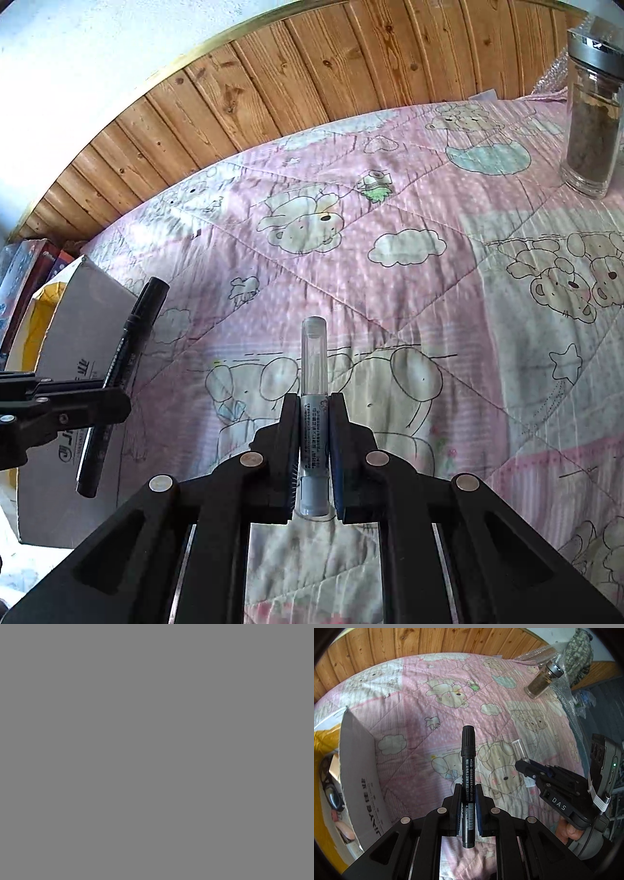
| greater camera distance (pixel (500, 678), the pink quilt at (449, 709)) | Pixel (500, 678). |
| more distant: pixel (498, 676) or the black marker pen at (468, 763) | Pixel (498, 676). |
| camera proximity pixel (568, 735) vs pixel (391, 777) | Pixel (391, 777). |
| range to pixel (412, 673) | 26.8 cm. |
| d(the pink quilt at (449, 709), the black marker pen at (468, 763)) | 19.6 cm. |
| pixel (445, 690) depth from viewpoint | 28.0 cm. |
